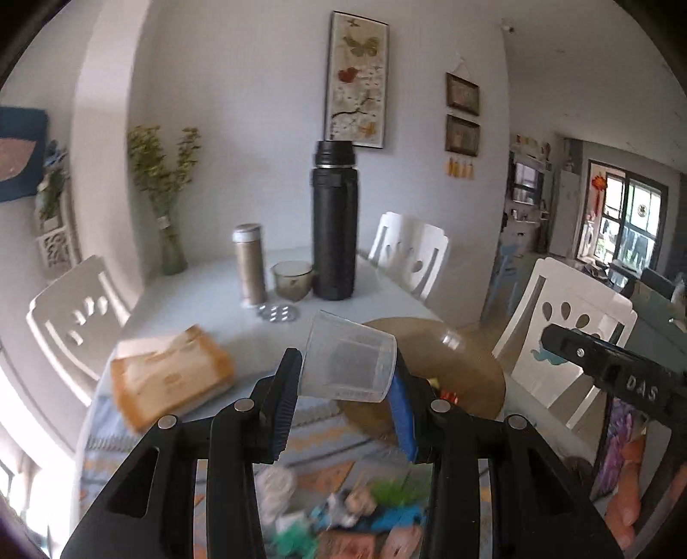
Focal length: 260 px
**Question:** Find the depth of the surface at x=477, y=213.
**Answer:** 133.3 centimeters

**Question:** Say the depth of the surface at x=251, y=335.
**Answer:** 51.6 centimeters

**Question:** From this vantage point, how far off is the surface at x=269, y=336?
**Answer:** 51.4 centimeters

